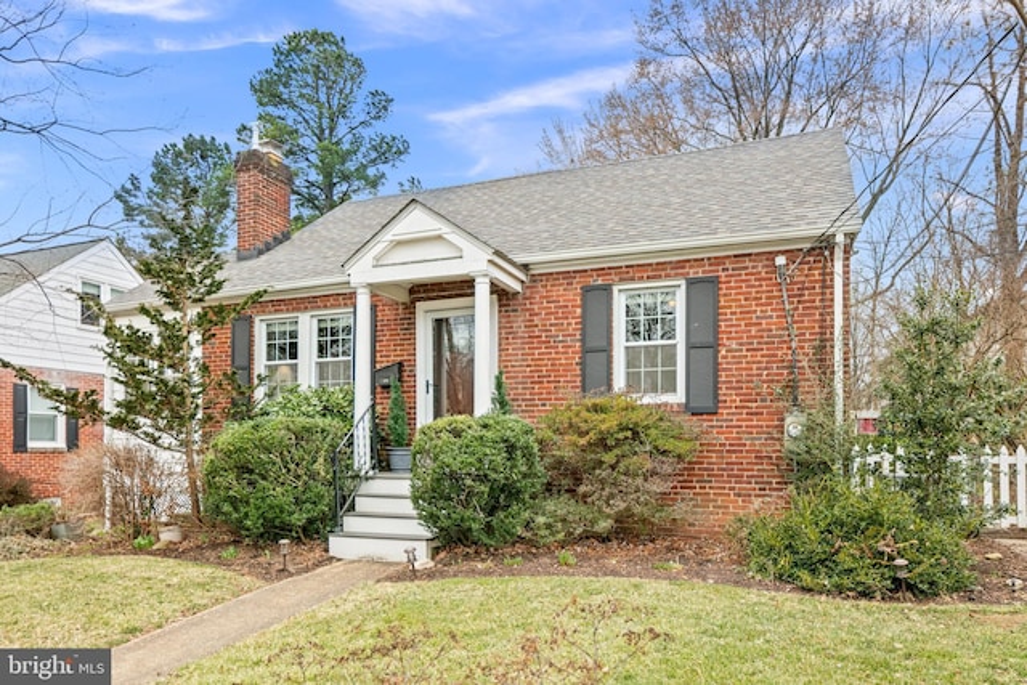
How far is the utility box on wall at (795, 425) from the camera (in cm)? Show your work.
Edge pixels: (795, 408), (792, 442)
Actual size ≈ 36.1 cm
Size in pixels = √((795 − 792)² + (442 − 408)²) = 34 px
Focal length ≈ 680 px
Distance from the camera = focal length × actual size ÷ size in pixels = 680 × 36.1 ÷ 34 = 722.0 cm
